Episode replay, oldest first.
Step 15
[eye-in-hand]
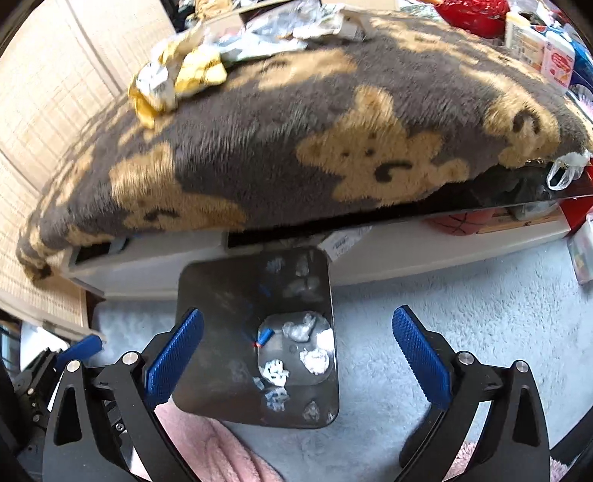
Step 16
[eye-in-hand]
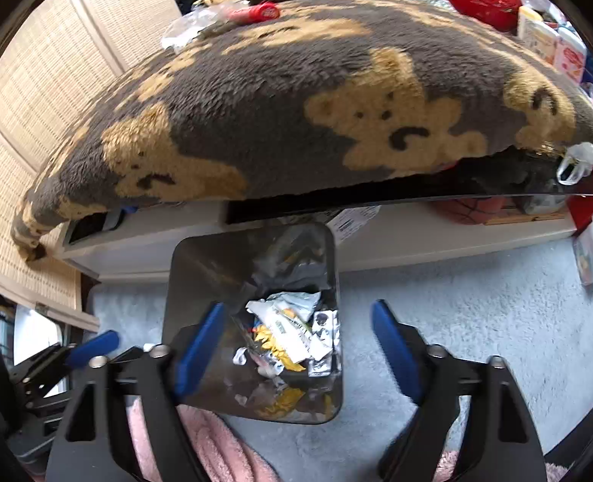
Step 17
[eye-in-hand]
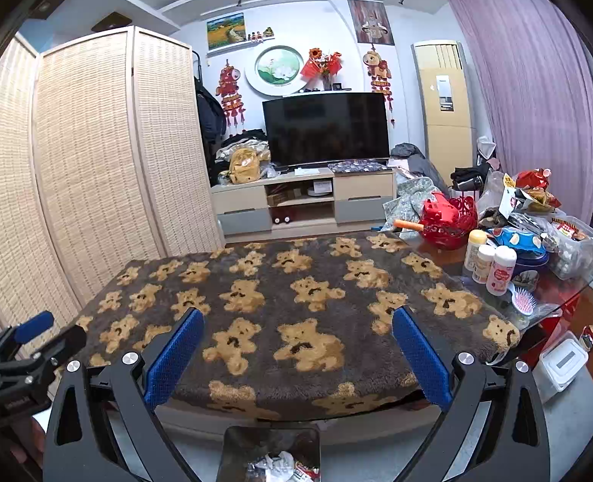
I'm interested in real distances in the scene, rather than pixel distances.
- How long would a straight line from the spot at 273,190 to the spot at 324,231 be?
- 519 mm
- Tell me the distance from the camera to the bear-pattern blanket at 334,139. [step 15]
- 131 mm
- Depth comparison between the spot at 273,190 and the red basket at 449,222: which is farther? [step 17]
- the spot at 273,190
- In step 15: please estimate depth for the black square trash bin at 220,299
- 254 mm
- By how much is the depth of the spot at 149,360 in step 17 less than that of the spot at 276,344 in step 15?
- 322 mm
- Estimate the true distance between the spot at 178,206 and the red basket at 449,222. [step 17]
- 1112 mm
